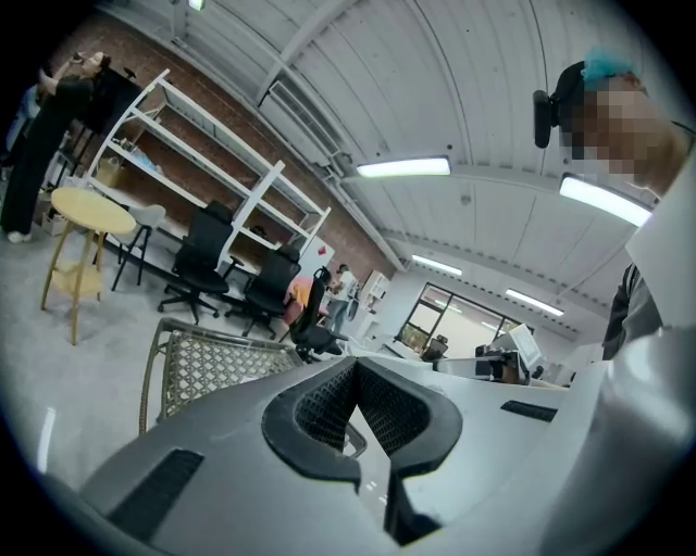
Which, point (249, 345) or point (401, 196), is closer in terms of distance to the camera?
point (249, 345)

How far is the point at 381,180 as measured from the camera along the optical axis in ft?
8.229

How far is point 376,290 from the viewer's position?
15.930 ft

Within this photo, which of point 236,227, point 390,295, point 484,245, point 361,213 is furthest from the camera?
point 390,295

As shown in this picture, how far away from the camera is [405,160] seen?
146.5 centimetres

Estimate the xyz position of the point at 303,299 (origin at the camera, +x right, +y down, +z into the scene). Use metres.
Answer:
(-0.689, 0.320, 2.344)

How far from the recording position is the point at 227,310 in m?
1.785

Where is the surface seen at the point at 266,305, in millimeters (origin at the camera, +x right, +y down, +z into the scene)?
(-928, 314, 1690)

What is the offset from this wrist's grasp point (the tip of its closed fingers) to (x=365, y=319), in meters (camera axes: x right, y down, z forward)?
(0.387, 1.083, 4.193)

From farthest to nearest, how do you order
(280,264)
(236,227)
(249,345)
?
(280,264)
(236,227)
(249,345)

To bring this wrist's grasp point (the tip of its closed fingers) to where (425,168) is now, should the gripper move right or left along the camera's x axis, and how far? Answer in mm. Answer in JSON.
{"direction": "right", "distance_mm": 748}

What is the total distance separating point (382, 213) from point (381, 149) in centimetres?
167.4

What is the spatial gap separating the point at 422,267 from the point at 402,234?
2.011 m

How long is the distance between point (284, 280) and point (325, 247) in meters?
0.940

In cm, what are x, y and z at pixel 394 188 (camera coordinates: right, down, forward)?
(72.1, -149.6, 252.0)

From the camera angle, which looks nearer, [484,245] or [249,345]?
[249,345]

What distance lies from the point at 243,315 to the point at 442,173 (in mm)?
2770

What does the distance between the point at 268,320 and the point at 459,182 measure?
311.2 centimetres

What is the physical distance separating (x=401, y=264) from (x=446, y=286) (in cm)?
154.6

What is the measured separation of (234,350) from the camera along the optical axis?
1.766ft

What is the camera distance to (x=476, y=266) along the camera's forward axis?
10.386 ft

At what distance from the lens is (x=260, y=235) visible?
80.83 inches

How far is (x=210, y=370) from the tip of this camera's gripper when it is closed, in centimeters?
57.3

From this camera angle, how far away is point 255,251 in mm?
2461

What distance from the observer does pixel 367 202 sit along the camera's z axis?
11.171 feet

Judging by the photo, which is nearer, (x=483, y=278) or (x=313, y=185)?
(x=313, y=185)

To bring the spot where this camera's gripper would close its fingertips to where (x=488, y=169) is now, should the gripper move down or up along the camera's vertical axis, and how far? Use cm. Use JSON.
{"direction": "up", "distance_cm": 112.0}
